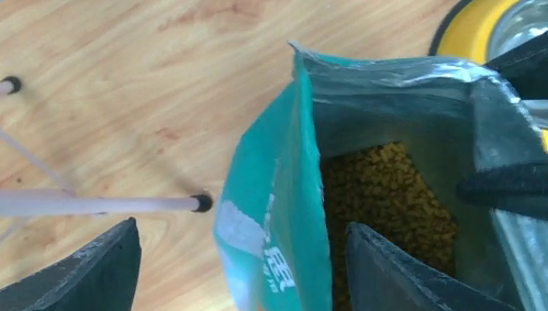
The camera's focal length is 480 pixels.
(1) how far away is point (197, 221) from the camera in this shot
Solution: 519 millimetres.
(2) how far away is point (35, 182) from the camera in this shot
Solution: 531 millimetres.
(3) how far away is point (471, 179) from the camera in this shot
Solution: 140 millimetres.
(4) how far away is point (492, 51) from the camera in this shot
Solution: 477 millimetres.
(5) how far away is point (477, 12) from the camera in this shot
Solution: 495 millimetres.
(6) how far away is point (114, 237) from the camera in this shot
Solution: 122 millimetres.
